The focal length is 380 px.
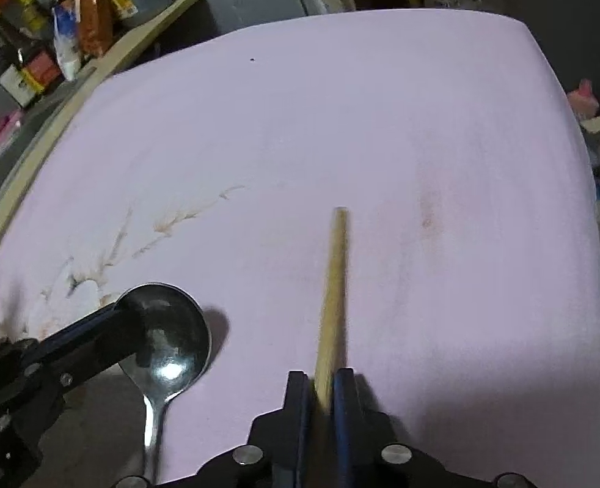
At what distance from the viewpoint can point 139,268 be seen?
0.189 metres

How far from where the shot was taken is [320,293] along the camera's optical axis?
0.141m

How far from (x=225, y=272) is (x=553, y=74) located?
9.16 inches

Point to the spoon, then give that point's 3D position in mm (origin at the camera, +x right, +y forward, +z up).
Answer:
(169, 342), at (-51, 137, -38)

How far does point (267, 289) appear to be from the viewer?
0.495 feet

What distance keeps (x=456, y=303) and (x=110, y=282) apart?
17.7cm

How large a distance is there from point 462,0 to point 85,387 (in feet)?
5.476

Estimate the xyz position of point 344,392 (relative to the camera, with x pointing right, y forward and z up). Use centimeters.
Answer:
(1.3, 10.4, -4.3)

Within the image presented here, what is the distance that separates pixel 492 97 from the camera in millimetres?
166

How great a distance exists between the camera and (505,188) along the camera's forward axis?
135 millimetres

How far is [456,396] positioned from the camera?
0.333ft

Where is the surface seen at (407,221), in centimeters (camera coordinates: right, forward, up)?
(4.2, 14.3, 0.9)

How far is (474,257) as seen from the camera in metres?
0.125

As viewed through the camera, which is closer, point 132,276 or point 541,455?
point 541,455

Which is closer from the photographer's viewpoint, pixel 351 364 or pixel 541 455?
pixel 541 455

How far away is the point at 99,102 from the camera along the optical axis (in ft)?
1.215

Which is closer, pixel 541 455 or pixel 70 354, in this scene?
pixel 541 455

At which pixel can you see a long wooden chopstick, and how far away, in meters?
(334, 281), 0.139 meters

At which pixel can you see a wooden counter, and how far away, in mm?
(123,55), 493 mm

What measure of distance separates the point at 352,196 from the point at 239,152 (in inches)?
3.11
